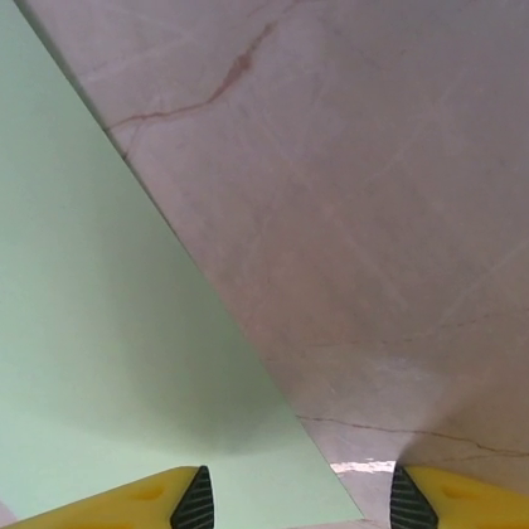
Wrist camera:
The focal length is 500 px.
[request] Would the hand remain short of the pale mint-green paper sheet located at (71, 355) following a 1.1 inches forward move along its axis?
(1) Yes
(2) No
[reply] 2
